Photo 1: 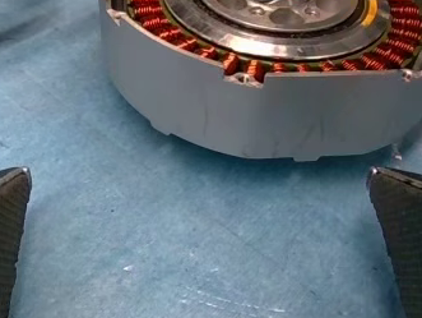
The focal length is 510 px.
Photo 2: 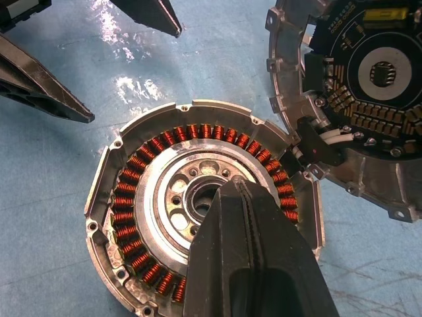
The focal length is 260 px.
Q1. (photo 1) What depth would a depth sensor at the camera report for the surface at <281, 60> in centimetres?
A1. 11.6

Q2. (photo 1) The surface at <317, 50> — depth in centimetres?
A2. 11.8

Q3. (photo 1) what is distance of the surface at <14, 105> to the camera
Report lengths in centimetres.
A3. 12.8

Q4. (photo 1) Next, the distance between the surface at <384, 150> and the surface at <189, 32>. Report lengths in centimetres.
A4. 5.9

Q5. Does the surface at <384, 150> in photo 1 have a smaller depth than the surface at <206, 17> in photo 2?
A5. yep

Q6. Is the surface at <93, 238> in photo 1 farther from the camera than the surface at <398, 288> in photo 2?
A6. nope

